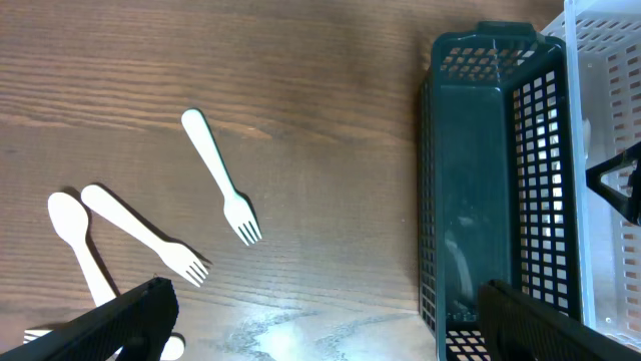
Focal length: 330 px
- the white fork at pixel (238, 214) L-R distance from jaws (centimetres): left 8.9
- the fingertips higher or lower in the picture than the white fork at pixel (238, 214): lower
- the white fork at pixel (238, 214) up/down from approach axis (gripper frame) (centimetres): down 11.0
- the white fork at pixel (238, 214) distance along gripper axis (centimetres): 22.2
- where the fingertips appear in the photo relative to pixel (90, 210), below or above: below
